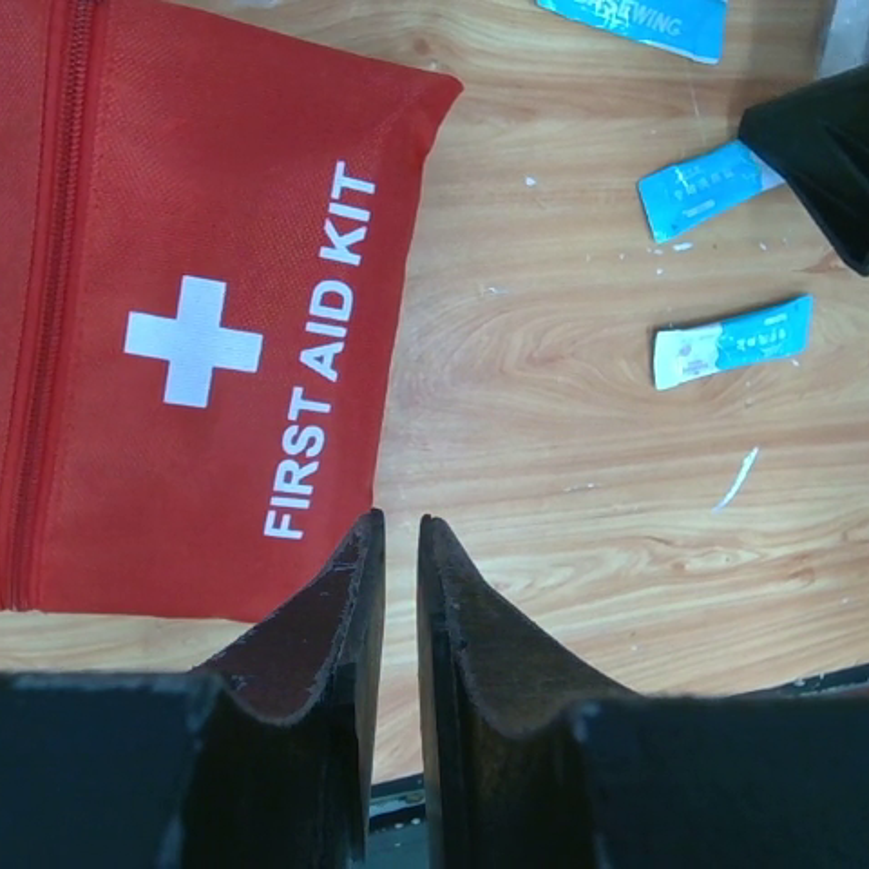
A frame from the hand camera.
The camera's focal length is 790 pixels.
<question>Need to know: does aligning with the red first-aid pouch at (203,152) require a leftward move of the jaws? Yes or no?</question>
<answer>yes</answer>
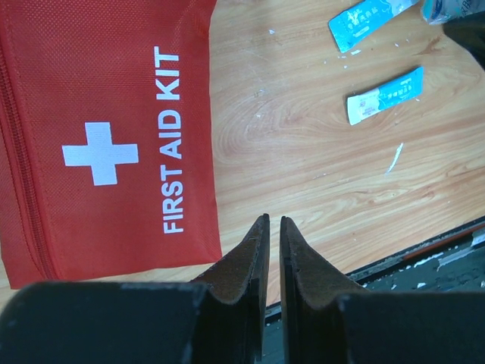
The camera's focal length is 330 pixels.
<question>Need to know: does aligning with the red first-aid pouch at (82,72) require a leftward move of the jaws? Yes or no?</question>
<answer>yes</answer>
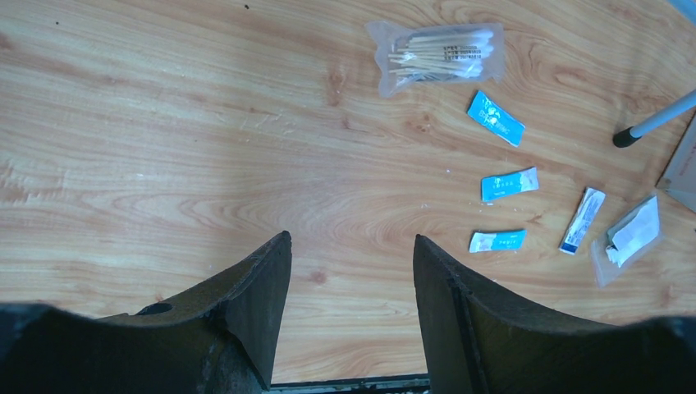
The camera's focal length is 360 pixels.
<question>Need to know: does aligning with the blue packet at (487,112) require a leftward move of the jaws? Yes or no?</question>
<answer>no</answer>
